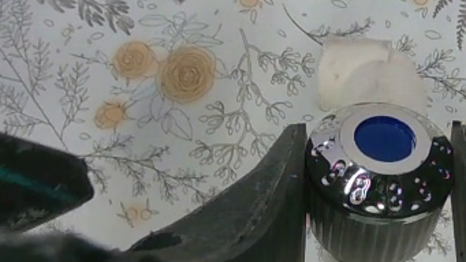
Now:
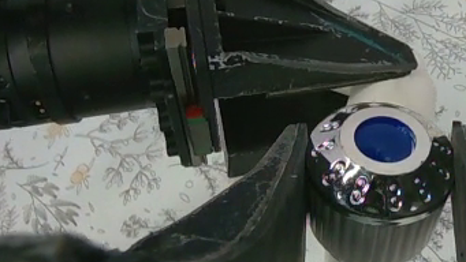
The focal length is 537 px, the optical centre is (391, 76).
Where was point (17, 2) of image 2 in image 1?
moved
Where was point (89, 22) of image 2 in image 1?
moved
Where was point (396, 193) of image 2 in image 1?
moved
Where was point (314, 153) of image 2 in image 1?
on the gripper
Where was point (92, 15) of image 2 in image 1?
moved
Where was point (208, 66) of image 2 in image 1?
moved
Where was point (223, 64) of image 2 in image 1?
moved
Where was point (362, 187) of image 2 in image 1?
moved
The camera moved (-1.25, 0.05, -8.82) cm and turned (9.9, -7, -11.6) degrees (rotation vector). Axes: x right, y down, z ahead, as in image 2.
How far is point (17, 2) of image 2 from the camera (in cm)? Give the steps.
Match in image 1: it moved, so can't triangulate
Estimated depth ~ 19.5 cm
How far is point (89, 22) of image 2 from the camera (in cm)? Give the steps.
Match in image 1: it moved, so can't triangulate
Estimated depth ~ 19.8 cm
